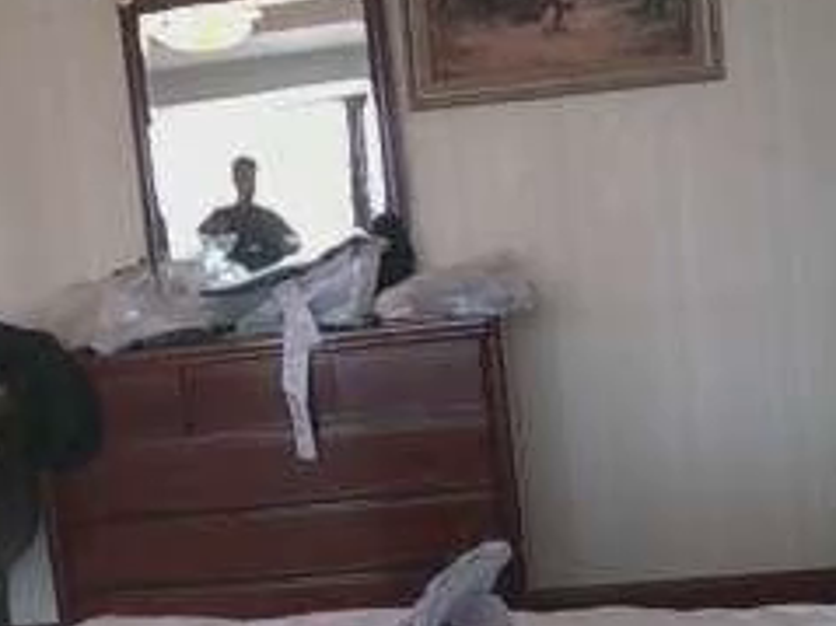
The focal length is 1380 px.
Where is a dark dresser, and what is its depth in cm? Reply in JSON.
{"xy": [201, 515], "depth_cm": 334.8}
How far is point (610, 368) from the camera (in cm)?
365.6
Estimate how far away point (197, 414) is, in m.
3.319
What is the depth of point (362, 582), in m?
3.302
